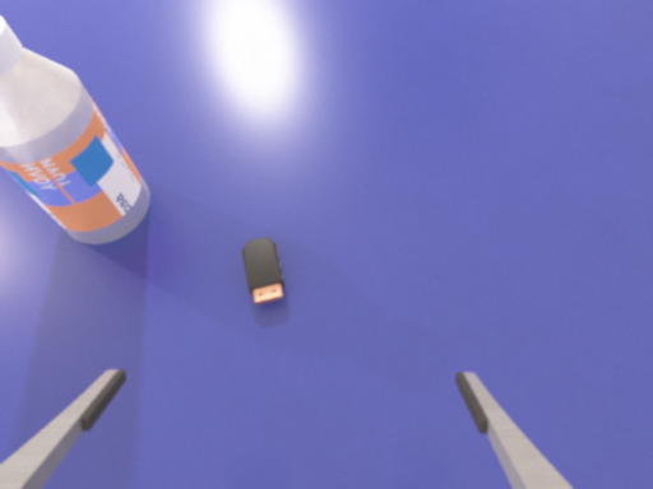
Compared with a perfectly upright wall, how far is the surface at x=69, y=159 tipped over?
About 0 deg
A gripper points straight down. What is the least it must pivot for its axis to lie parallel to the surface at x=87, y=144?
About 0 deg
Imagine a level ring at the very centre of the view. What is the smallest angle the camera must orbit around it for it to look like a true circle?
About 31 deg
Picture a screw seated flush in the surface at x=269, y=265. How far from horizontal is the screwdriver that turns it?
About 89 deg
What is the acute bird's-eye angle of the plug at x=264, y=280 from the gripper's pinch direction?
About 77 deg
